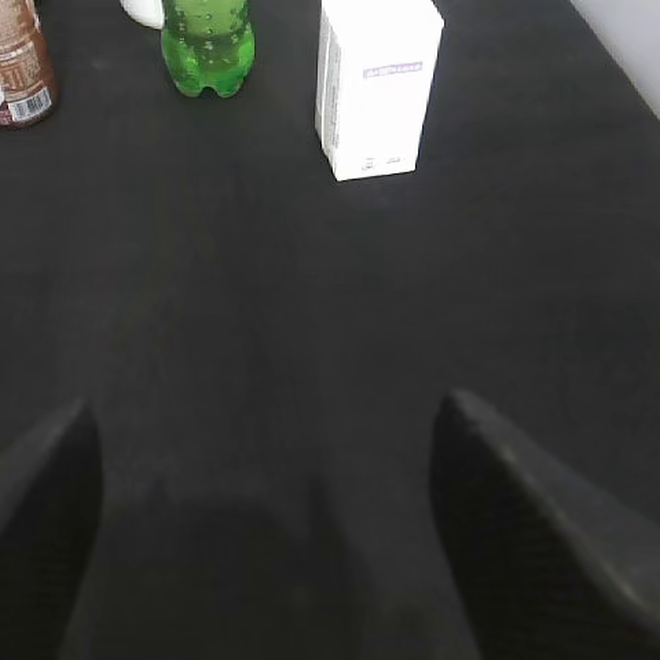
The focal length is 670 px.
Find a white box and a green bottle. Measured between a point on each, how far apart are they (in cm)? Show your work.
White box: at (378, 47), depth ≈ 32.1 cm
Green bottle: at (208, 40), depth ≈ 40.6 cm
Gap across the image ≈ 9.6 cm
Depth gap = 40.6 − 32.1 = 8.5 cm
Total distance = √(gap across the image² + depth gap²) = √(9.6² + 8.5²) = 12.8 cm
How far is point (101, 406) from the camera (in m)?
0.297
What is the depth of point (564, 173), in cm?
38.7
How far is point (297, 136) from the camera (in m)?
0.406
